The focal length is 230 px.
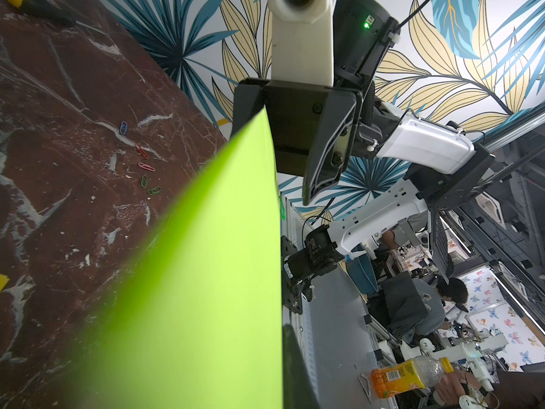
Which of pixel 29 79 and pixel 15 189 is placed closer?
pixel 15 189

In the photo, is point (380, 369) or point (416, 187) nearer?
point (416, 187)

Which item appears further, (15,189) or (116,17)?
(116,17)

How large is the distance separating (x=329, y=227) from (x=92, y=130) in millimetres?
459

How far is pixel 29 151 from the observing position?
0.874 feet

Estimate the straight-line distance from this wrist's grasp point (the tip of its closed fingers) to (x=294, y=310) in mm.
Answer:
454

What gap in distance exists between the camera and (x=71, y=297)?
23.2cm

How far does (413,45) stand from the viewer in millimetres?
575

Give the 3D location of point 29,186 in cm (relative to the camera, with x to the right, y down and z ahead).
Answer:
(-25.5, -1.8, 25.0)

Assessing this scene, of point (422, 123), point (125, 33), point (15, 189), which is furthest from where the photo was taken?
point (125, 33)

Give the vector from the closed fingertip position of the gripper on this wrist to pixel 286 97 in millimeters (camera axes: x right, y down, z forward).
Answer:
(8, -126, 78)

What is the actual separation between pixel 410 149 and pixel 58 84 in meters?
0.512

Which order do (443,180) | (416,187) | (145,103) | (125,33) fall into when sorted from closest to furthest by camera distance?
1. (443,180)
2. (416,187)
3. (145,103)
4. (125,33)

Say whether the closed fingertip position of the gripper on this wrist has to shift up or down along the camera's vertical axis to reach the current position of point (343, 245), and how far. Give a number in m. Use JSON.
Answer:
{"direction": "down", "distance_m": 0.033}

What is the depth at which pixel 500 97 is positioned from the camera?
2.090 ft

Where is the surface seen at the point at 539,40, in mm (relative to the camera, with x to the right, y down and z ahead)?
(684, -393, 560)

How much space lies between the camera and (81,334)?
0.224m

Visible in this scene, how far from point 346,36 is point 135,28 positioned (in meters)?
0.621

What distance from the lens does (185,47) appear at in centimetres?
60.3

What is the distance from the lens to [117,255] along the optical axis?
0.934ft

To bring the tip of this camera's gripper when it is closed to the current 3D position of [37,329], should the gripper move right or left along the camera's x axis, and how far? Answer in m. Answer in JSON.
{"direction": "left", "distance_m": 0.205}

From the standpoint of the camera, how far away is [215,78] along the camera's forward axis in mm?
639

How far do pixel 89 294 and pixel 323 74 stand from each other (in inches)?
11.72

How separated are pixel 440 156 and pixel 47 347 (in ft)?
1.680

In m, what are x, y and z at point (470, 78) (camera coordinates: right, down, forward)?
(0.549, -0.327, 0.611)

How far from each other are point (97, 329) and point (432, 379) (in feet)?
2.393

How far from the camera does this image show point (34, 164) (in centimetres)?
26.3
